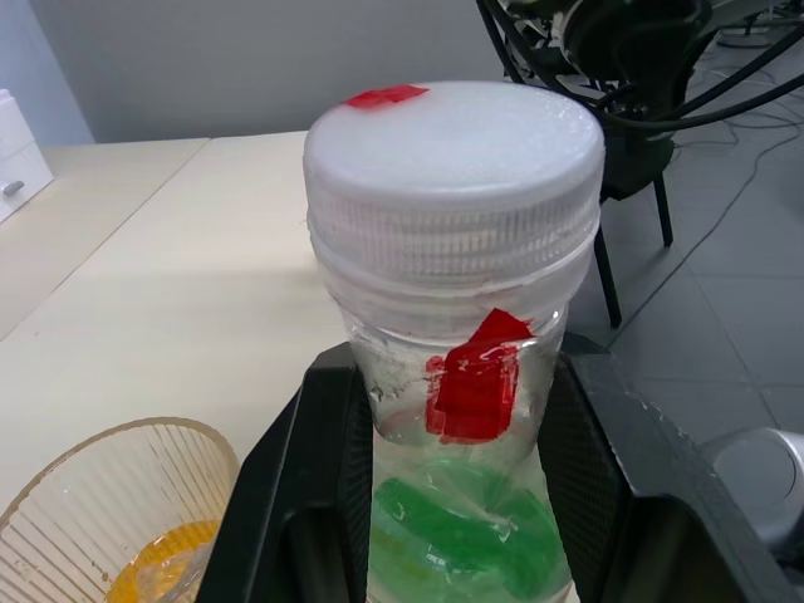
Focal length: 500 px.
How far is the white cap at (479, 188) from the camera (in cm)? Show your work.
Physical span ≈ 3.6 cm
Edges: (307, 188), (598, 188)
Span in the image = 598 − 307 = 291 px
Depth = focal length × physical span / span in the image = 500 × 3.6 / 291 = 6.2 cm
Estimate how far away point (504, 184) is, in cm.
5.4
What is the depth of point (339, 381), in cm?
7.3
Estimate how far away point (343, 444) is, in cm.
6.3
